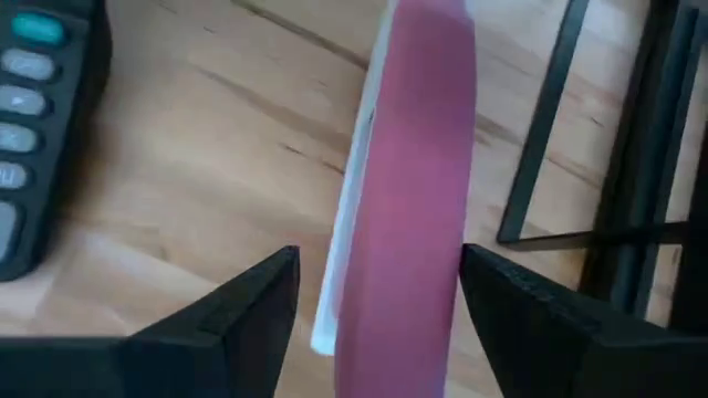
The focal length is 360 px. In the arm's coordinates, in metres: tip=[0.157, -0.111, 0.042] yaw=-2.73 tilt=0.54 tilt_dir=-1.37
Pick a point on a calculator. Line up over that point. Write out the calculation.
Calculator: pixel (55, 31)
Going straight down, the gripper lands at: (387, 259)
Offset right in the picture ≈ -0.117 m
Offset up in the picture ≈ 0.080 m
Picture right, in the arm's axes = (cos(yaw), sin(yaw)) = (cos(-2.73), sin(-2.73)) = (-0.916, -0.400)
Picture up, in the arm's axes = (-sin(yaw), cos(yaw)) = (0.400, -0.916)
Move = offset right × picture right + offset up × picture up = -0.117 × (-0.916, -0.400) + 0.080 × (0.400, -0.916) = (0.139, -0.026) m
Target = tip + move = (0.157, -0.111) + (0.139, -0.026) = (0.296, -0.137) m
Length of the move = √(0.139² + (-0.026)²) = 0.141 m
Lined up before moving (within 0.02 m)? 0.141 ≥ 0.02, so no
